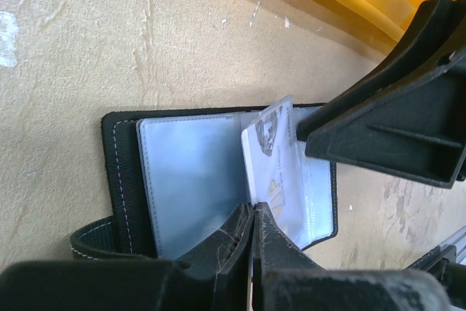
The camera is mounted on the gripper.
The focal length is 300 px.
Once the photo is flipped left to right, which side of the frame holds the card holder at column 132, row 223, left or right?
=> Right.
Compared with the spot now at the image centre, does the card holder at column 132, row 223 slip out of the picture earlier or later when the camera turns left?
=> Later.
